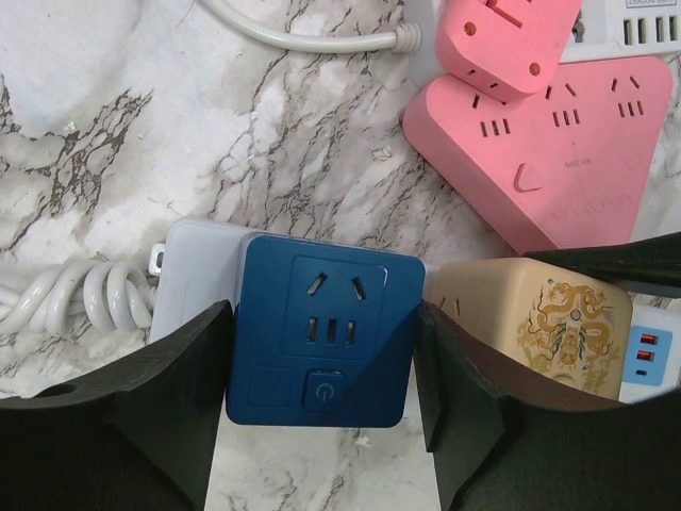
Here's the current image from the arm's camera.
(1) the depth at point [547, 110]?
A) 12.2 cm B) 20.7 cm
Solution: B
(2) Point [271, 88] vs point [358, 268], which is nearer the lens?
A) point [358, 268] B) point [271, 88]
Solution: A
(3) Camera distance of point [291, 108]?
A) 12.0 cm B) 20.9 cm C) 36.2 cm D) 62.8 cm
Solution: B
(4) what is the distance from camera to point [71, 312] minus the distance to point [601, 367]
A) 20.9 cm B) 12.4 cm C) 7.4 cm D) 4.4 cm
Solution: D
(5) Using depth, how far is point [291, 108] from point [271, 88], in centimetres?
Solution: 1.3 cm.
